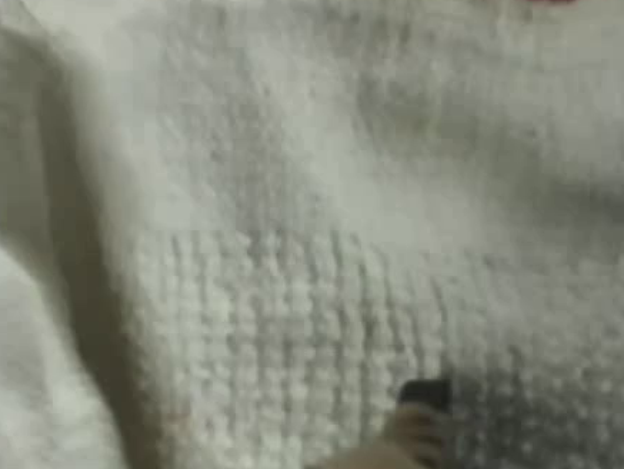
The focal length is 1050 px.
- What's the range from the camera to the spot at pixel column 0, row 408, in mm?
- 191 mm
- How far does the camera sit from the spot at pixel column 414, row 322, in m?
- 0.155 m
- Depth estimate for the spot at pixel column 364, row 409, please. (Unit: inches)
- 6.2 in
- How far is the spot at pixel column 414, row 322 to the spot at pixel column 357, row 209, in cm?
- 1.9 cm
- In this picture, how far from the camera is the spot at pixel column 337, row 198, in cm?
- 15.7 cm
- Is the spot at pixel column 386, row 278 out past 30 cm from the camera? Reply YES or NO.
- NO
